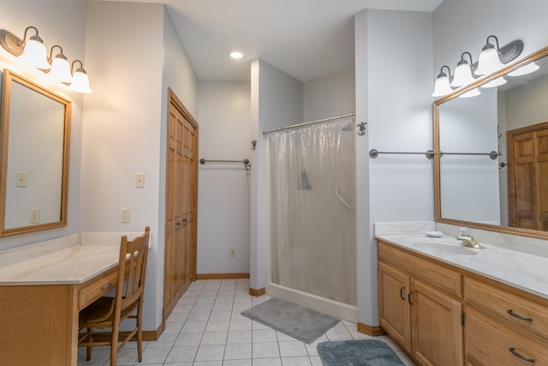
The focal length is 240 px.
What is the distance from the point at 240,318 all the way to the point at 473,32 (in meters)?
3.04

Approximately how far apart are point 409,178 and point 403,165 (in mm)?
123

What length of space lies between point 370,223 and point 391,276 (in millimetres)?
436

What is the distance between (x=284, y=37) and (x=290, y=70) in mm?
738

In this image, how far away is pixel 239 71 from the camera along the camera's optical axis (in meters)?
3.31

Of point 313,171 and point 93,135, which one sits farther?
point 313,171

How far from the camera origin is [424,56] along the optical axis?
85.3 inches

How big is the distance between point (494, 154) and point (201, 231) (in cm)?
319

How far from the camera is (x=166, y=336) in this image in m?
2.03

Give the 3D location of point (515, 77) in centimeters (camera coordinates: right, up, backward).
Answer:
(149, 65, -152)

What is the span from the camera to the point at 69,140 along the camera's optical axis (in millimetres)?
1831

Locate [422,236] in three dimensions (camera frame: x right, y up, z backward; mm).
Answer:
(1213, -434, -1998)

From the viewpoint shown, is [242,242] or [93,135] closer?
[93,135]

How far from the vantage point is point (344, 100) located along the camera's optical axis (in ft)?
10.6

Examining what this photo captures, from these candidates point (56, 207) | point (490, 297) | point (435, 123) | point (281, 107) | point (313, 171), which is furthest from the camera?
point (281, 107)

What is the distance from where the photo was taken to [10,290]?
1176 mm

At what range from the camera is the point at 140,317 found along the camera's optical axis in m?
1.77

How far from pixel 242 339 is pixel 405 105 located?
2.40 metres

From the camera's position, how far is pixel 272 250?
2.93 meters

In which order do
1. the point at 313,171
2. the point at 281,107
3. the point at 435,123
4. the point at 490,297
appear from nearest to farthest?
the point at 490,297, the point at 435,123, the point at 313,171, the point at 281,107

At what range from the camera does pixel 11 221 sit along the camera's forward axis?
1.43m

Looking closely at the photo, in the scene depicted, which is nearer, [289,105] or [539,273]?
[539,273]

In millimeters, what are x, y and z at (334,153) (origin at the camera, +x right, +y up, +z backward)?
(603, 291, -2445)
